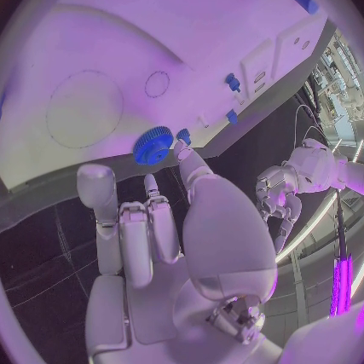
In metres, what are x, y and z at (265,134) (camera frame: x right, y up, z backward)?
(0.485, 0.231, -0.546)

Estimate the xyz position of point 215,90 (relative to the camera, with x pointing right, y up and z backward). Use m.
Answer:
(0.045, 0.103, -0.138)

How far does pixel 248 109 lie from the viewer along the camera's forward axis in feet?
0.882

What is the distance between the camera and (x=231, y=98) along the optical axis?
175 millimetres

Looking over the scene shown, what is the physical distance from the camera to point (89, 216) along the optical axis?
1.617 feet

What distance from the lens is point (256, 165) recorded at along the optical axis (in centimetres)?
63.5

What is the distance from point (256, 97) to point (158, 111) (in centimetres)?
24.9

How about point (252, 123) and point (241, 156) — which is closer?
point (252, 123)

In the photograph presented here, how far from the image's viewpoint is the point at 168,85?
95mm

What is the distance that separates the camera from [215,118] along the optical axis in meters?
0.220

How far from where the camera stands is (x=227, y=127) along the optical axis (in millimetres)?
319

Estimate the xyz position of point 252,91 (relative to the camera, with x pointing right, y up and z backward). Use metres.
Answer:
(0.128, 0.136, -0.166)

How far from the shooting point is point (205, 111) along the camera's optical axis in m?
0.176

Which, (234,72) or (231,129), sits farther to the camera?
(231,129)

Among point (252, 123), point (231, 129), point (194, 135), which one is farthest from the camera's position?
point (252, 123)

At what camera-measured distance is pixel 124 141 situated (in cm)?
12.6

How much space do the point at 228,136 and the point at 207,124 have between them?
287mm

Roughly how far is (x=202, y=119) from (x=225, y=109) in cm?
6.9

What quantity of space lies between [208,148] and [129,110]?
349 mm

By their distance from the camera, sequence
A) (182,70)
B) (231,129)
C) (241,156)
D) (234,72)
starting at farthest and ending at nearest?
1. (241,156)
2. (231,129)
3. (234,72)
4. (182,70)

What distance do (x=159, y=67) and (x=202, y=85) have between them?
6.2 centimetres

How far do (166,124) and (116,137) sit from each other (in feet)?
0.221

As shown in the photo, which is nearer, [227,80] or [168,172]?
[227,80]
